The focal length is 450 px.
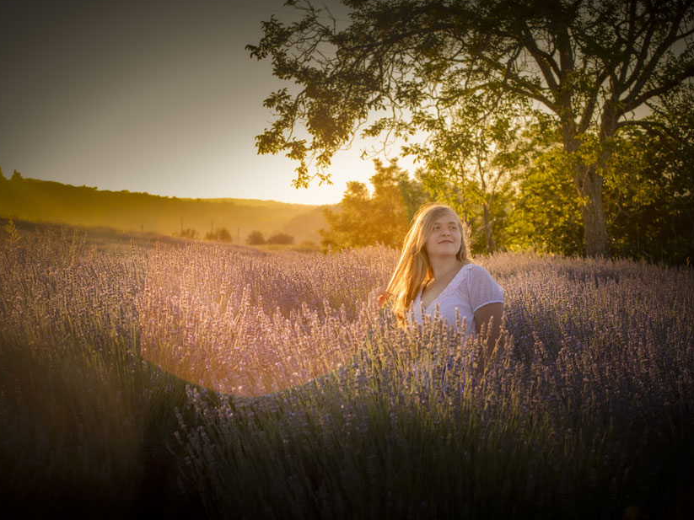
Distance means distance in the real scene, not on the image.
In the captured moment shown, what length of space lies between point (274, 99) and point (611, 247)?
12574 millimetres

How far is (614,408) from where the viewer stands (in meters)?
2.15

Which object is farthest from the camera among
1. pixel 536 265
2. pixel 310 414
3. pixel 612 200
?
pixel 612 200

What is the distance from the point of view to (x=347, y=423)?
5.98 ft

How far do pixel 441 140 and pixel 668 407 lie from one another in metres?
7.60

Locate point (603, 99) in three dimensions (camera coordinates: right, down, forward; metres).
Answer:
(5.48, -3.45, 9.77)

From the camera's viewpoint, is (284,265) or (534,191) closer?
(284,265)

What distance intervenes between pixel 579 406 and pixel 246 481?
1.65m

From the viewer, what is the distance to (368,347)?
8.73ft

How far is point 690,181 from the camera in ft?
42.4

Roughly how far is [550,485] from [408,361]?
858mm

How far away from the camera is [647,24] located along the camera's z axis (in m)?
9.37

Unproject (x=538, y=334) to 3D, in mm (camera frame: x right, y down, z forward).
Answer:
(1463, 567, 3494)

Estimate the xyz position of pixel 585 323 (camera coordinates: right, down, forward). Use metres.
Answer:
(1.87, 0.50, 3.60)

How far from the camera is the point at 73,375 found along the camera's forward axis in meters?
2.52

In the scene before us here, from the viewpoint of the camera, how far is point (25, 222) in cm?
1760

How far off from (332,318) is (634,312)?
2742 mm

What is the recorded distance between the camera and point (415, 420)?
1.93m

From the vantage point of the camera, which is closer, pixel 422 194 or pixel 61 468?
pixel 61 468

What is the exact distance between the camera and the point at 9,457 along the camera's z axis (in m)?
1.88

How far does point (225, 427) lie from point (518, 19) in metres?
8.63

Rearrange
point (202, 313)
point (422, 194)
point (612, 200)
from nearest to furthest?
1. point (202, 313)
2. point (612, 200)
3. point (422, 194)

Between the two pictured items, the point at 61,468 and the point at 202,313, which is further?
the point at 202,313
